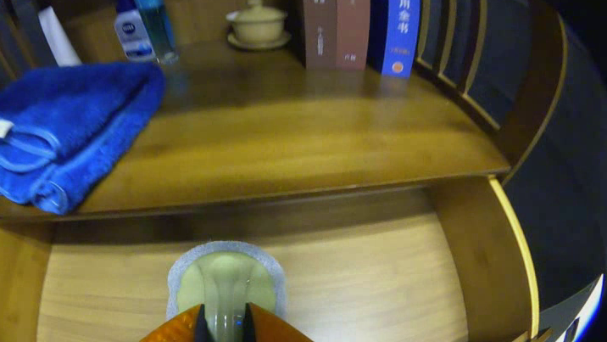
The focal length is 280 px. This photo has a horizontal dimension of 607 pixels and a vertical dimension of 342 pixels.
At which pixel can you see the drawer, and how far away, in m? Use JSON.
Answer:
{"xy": [356, 288], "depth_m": 0.254}

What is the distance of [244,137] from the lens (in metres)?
0.212

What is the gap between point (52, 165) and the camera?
0.459ft

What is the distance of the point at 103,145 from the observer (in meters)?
0.171

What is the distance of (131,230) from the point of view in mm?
267

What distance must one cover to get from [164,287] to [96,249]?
10.6 cm

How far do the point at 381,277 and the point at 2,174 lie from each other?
0.382 meters

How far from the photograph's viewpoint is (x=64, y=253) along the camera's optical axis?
23.0 cm

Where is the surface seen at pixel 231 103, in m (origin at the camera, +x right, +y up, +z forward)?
(-0.064, 0.074, 0.247)

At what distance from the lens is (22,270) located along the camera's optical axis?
0.538ft

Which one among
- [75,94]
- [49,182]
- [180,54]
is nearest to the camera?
[49,182]

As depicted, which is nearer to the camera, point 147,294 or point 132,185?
point 132,185

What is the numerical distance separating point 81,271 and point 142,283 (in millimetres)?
87

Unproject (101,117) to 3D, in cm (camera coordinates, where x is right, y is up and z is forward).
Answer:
(-15.1, 5.3, 16.9)

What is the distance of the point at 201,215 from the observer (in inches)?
11.45

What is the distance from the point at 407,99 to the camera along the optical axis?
0.888 feet

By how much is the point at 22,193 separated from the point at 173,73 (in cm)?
23.8

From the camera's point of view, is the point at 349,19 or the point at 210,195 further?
the point at 349,19
